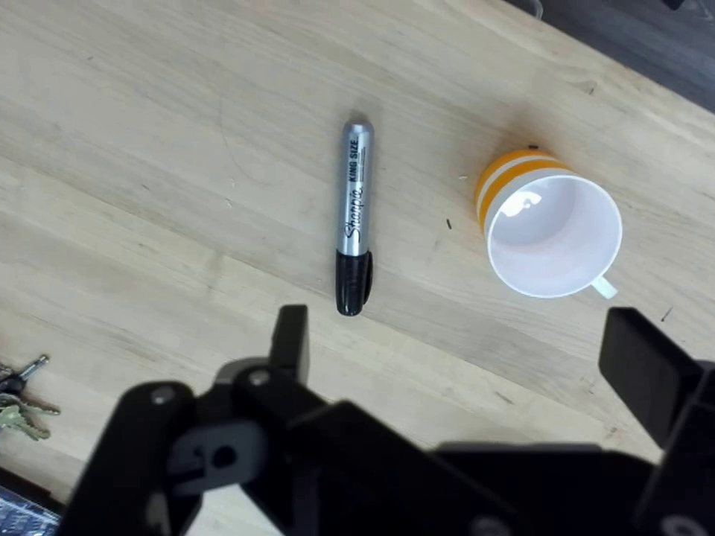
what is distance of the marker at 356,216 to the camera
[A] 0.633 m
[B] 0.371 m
[B] 0.371 m
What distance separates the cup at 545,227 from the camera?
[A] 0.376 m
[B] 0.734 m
[A] 0.376 m
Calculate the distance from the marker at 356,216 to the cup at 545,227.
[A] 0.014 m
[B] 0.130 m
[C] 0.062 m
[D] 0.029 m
[B] 0.130 m
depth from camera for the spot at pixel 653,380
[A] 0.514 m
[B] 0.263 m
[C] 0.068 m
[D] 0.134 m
[D] 0.134 m
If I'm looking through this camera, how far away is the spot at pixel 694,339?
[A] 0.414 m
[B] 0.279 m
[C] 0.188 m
[A] 0.414 m
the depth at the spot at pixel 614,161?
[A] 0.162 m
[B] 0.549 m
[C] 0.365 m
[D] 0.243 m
[C] 0.365 m
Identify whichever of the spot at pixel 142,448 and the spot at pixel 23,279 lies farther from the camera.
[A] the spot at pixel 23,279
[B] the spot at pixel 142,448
[A] the spot at pixel 23,279
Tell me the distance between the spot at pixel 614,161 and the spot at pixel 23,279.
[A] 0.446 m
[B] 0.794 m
[A] 0.446 m
